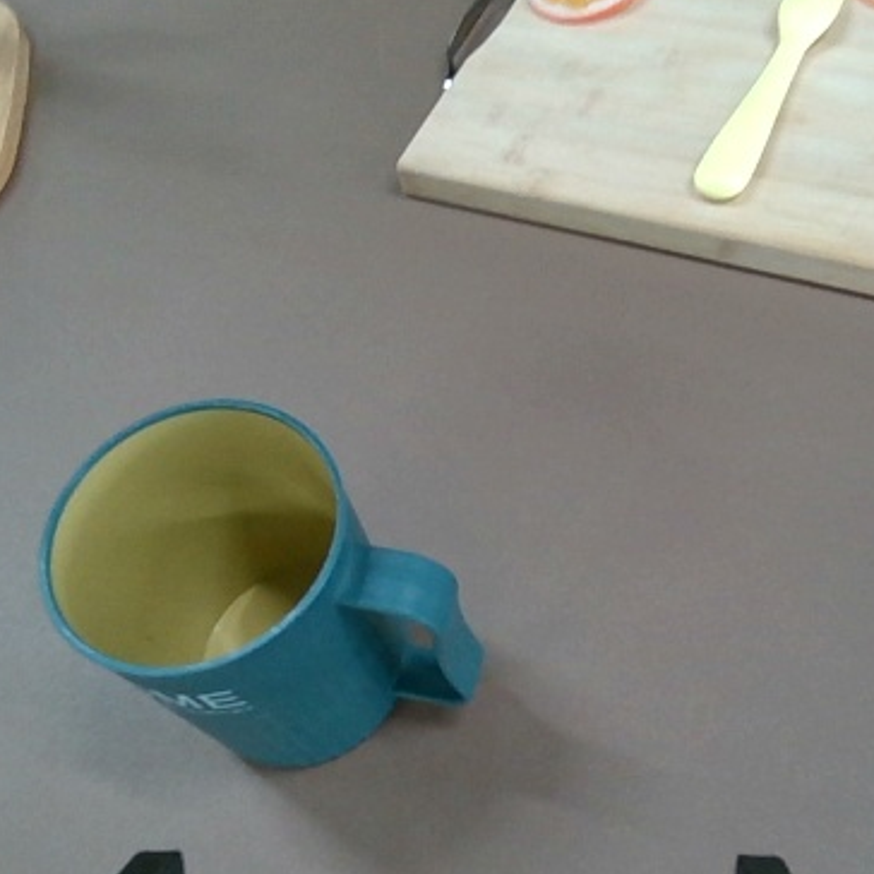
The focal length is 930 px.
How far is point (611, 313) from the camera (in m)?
0.384
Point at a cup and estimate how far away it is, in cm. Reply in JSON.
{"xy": [214, 572], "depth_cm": 31.2}
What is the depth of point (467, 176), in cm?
40.9
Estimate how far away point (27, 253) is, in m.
0.443
